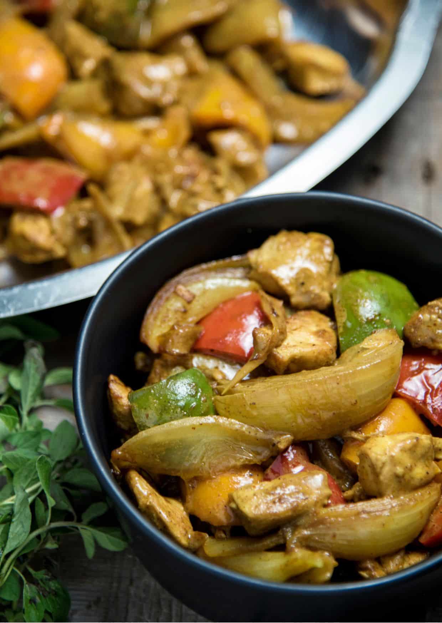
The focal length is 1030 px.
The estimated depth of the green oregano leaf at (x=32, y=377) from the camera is 390 mm.
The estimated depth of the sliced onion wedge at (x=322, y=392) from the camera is 303 mm.
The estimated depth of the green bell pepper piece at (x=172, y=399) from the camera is 308 mm.
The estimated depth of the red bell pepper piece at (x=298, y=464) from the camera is 306 mm.
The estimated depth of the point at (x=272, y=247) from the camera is 344 mm.
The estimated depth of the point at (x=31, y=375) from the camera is 390 mm.
